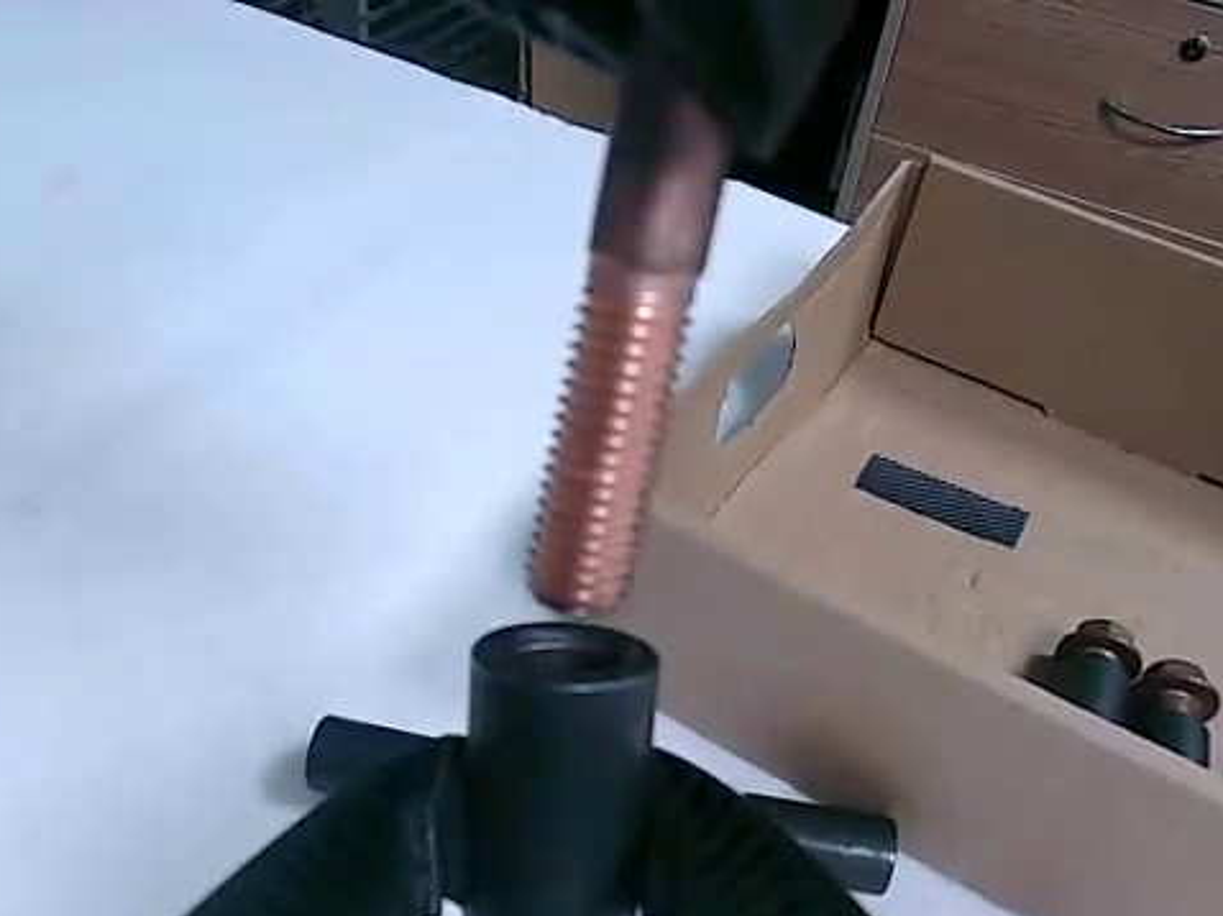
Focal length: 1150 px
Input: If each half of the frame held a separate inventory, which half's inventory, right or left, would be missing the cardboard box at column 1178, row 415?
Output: Left.
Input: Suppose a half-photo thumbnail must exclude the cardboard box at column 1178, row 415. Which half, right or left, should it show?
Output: Left.
